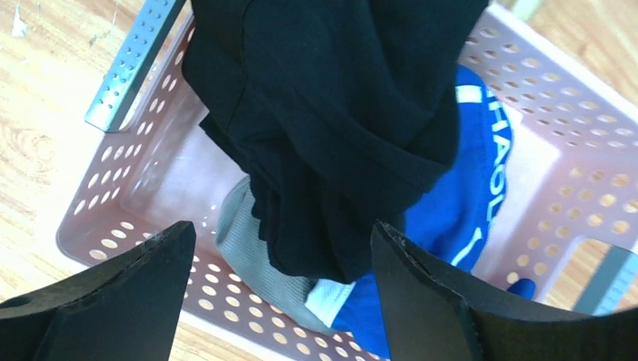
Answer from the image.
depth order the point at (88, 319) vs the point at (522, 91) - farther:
The point at (522, 91)
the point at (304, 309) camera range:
8.8 inches
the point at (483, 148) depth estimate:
9.0 inches
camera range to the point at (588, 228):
10.3 inches
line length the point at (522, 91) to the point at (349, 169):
6.4 inches
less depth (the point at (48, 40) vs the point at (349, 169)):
The point at (349, 169)
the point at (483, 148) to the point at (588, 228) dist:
3.9 inches
